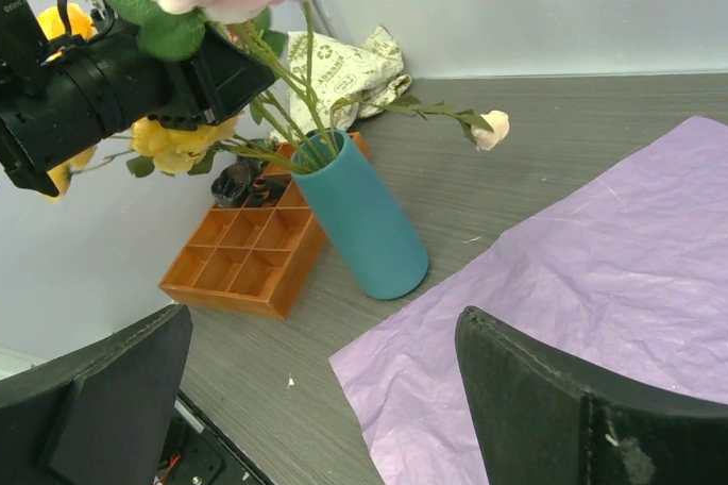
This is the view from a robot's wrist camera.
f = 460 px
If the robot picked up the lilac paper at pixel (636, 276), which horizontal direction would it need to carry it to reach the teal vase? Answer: left
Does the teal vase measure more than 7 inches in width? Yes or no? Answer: no
